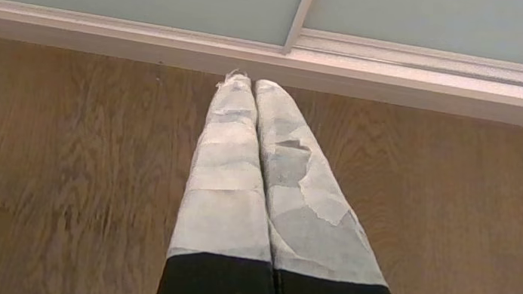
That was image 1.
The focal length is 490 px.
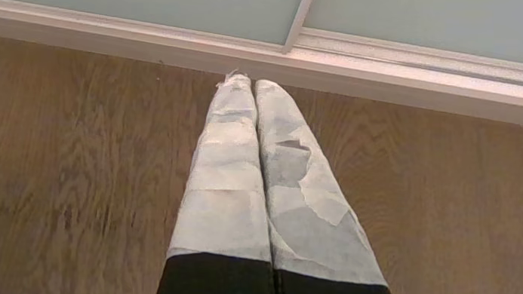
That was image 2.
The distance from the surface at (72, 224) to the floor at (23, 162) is 130 millimeters.
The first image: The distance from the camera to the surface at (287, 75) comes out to 825 millimeters.
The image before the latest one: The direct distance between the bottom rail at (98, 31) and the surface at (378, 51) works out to 449 millimeters.
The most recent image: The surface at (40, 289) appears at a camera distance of 665 millimeters.
